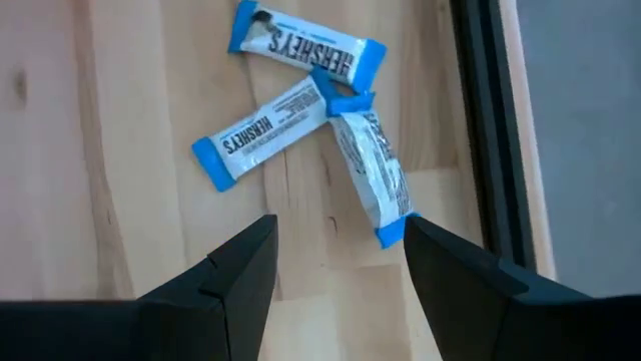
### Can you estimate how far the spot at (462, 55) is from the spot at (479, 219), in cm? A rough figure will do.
10 centimeters

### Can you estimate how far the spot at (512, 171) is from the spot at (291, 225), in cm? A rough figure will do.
13 centimeters

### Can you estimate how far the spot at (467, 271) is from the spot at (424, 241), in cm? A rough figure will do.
2 centimeters

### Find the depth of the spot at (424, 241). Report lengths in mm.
90 millimeters

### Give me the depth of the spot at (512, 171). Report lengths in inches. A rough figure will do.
8 inches

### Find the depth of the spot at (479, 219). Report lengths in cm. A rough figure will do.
20 centimeters

